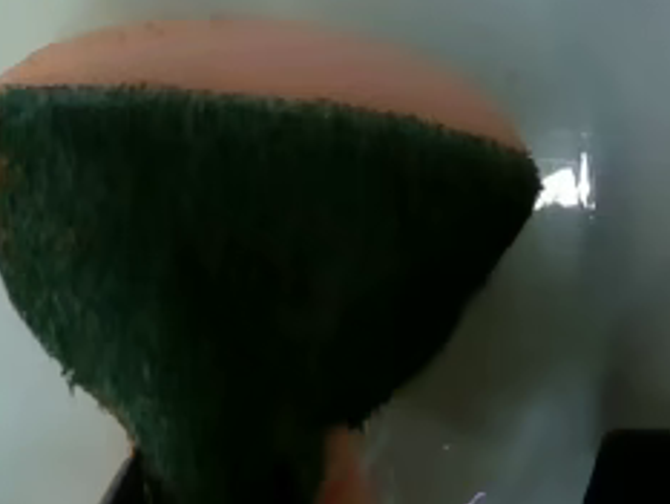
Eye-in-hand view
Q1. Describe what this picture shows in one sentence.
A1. A close-up of a sponge with a dark green scouring layer and a pinkish-orange layer, held in front of a pale, shiny surface.

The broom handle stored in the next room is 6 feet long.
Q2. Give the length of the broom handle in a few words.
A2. 6 feet long

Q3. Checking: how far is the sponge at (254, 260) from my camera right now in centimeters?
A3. 7.8 cm.

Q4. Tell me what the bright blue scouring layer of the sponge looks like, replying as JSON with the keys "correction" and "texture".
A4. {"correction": "the scouring layer is dark green, not bright blue", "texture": "rough and fibrous"}

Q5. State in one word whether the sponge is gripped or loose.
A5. Gripped

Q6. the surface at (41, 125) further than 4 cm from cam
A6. Yes.

